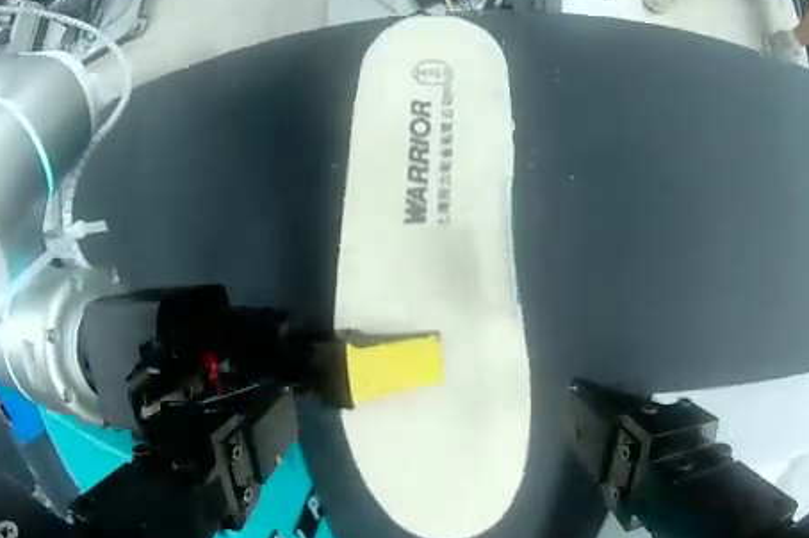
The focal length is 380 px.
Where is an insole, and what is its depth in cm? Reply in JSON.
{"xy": [426, 262], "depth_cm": 14.9}
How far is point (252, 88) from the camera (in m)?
0.319
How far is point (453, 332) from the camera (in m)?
0.149
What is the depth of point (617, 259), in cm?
30.3
